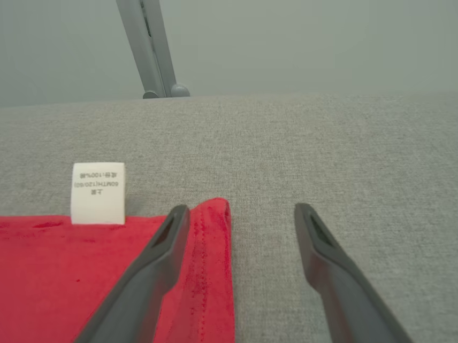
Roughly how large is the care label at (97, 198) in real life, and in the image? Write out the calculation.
Real span ≈ 3.2 cm
Endpoints: (97, 162), (97, 223)
Span in the image = 223 - 162 = 61 px
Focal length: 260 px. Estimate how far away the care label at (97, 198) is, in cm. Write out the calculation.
Distance from the camera = focal length × real span / span in the image = 260 × 3.2 / 61 = 13.6 cm
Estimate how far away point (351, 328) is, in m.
0.064
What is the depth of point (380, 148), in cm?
18.8
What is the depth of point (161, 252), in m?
0.082
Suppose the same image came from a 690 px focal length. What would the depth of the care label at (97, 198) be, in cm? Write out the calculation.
Distance from the camera = focal length × real span / span in the image = 690 × 3.2 / 61 = 36.2 cm
